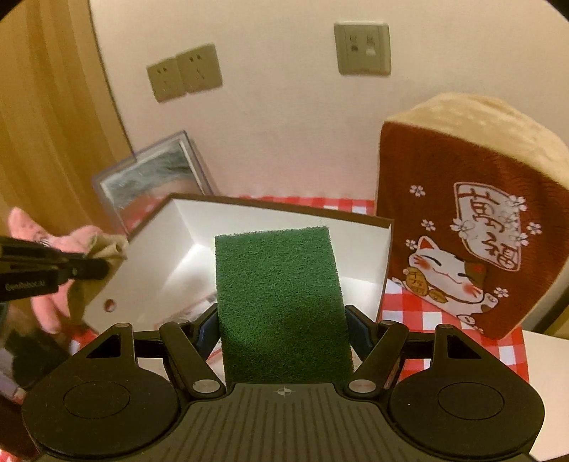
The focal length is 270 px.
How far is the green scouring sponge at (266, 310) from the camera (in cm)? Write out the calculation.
True span ≈ 5.9 cm
Endpoints: (218, 315), (342, 304)
Apparent span = sqrt((342 - 218)^2 + (315 - 304)^2) = 124 px
Distance from the camera = focal length * true span / apparent span = 270 * 5.9 / 124 = 12.8 cm
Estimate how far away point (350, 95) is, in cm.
37.6
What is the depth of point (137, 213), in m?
0.471
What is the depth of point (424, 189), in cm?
23.8
